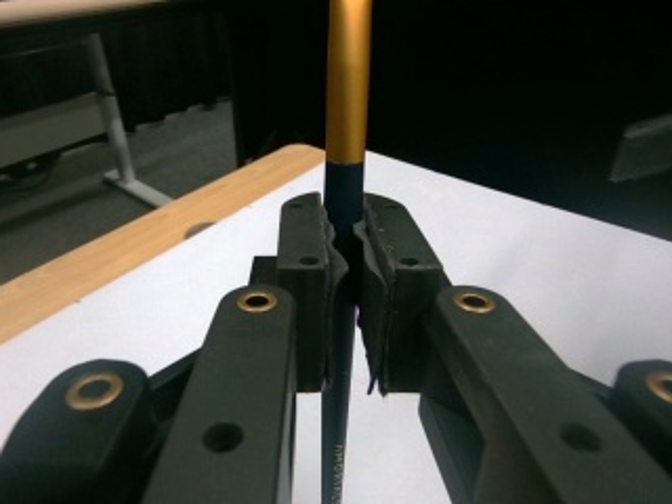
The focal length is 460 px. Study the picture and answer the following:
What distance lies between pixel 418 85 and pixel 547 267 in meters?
0.65

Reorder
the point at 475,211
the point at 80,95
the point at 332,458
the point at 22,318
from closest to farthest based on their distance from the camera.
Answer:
the point at 332,458 → the point at 22,318 → the point at 475,211 → the point at 80,95

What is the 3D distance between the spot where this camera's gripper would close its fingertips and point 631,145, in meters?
0.17

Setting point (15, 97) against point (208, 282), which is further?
point (15, 97)

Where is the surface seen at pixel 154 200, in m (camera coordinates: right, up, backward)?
(-0.697, 0.197, -1.706)

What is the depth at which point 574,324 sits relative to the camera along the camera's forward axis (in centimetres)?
37.1

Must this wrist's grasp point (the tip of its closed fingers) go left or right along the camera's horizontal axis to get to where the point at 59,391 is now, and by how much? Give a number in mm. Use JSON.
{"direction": "left", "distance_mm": 39}

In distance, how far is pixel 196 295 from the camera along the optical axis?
0.38 metres

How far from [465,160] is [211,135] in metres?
1.72

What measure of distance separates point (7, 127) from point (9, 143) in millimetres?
57

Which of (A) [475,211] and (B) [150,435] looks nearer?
(B) [150,435]

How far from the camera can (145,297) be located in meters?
0.37

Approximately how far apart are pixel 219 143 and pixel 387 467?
2176mm

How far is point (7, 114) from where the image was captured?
1.54 meters

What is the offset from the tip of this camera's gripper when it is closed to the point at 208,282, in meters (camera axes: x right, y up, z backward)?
(-0.114, -0.025, -0.280)

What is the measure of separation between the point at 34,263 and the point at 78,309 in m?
1.30

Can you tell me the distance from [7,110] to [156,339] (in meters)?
1.67

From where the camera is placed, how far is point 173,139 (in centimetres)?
227.7

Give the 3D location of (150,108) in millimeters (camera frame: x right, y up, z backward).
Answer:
(-962, 745, -2297)

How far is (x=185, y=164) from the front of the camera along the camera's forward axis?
2039mm

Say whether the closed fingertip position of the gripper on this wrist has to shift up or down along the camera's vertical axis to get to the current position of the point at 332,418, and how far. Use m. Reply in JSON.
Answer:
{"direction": "down", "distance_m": 0.045}

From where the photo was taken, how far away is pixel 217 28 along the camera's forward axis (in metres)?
2.41

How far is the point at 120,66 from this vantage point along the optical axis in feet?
6.80

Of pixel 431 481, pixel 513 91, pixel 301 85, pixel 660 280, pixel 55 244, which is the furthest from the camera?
pixel 55 244

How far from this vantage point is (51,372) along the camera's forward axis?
303 mm

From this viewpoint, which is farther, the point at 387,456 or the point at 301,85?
the point at 301,85

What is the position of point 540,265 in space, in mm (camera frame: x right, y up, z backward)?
(188, -13, -432)
